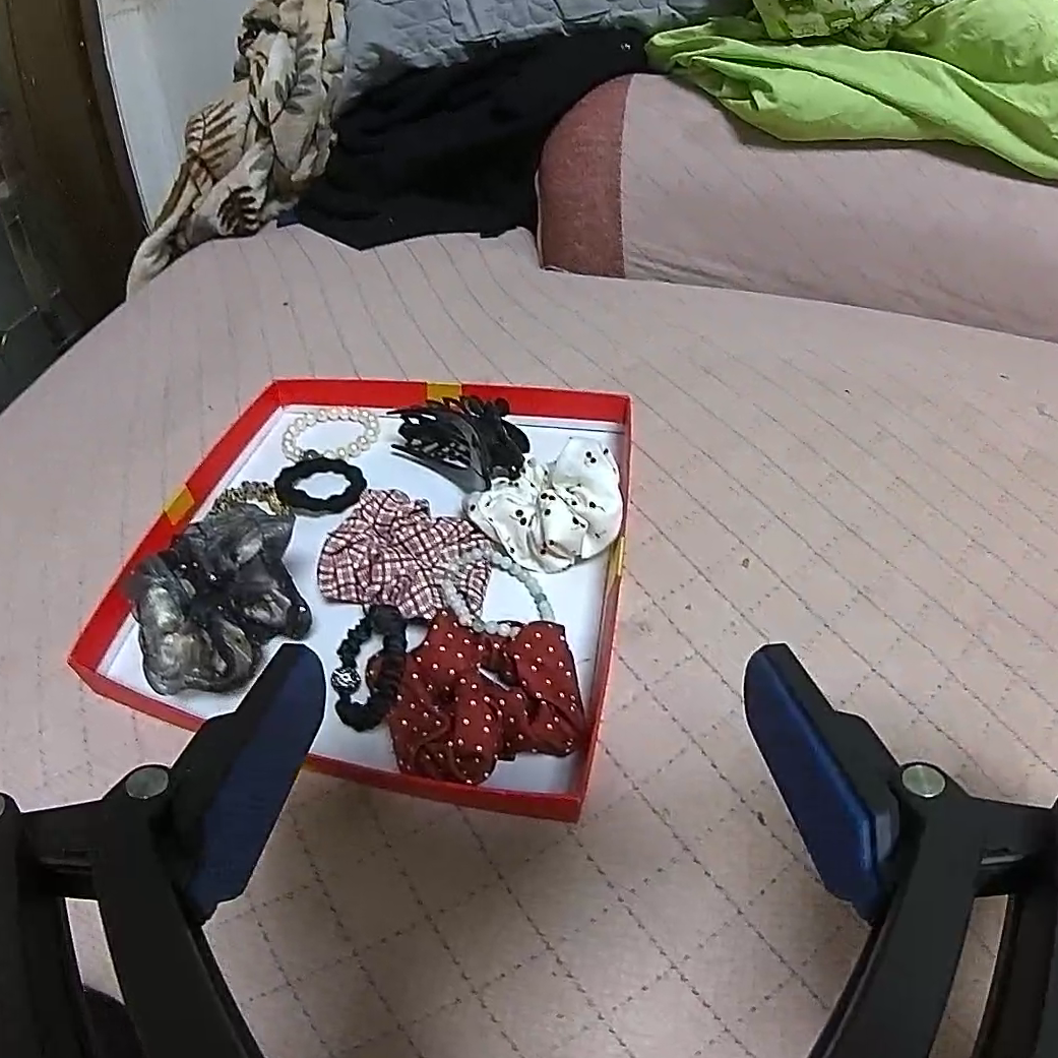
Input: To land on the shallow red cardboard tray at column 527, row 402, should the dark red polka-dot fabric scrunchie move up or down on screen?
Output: Up.
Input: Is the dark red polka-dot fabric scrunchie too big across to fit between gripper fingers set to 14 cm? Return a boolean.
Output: False
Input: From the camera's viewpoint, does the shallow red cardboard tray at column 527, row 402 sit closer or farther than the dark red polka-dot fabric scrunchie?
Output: Farther.
